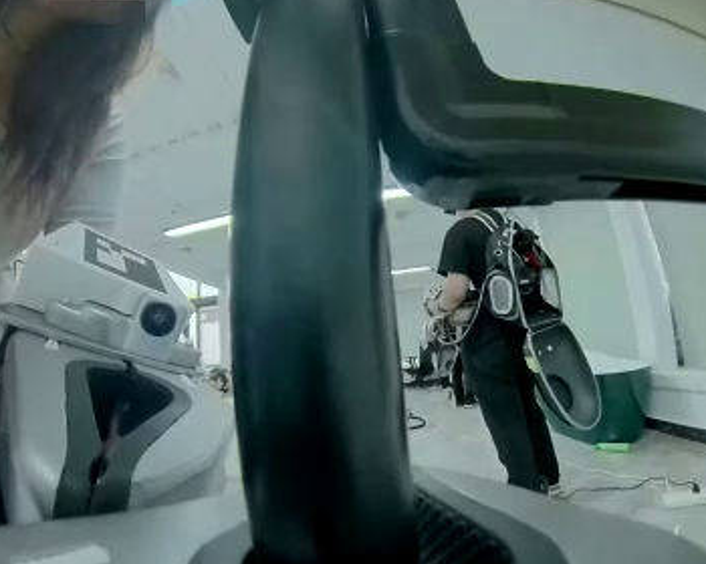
more remote of the spot at pixel x=190, y=142 and the spot at pixel x=436, y=417 = spot at pixel x=436, y=417
more remote of the spot at pixel x=188, y=121 and the spot at pixel x=466, y=417 = spot at pixel x=466, y=417
3D dist the spot at pixel x=466, y=417 to the spot at pixel x=436, y=417 (centimeters) = 34
the spot at pixel x=218, y=150 distance from lens (centimeters) = 257
the spot at pixel x=150, y=172 z distance from camera (centimeters) = 268
the spot at pixel x=569, y=256 distance from lens (centimeters) = 254
